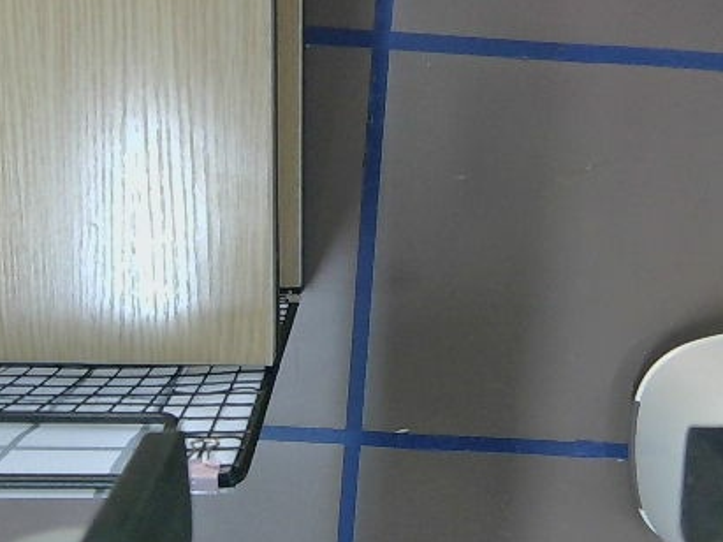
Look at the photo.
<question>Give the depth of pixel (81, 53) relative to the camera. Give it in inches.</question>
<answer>About 15.1 inches.</answer>
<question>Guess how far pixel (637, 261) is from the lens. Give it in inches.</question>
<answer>Estimated at 19.0 inches.</answer>
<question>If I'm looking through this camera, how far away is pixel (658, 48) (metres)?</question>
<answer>Pixel (658, 48) sits about 0.464 metres away.</answer>
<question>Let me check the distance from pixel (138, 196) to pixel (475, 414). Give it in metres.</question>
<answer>Around 0.236 metres, point to point.</answer>
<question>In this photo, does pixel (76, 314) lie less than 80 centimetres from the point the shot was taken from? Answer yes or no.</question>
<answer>yes</answer>
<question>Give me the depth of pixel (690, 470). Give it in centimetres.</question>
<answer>14.3 centimetres or so.</answer>
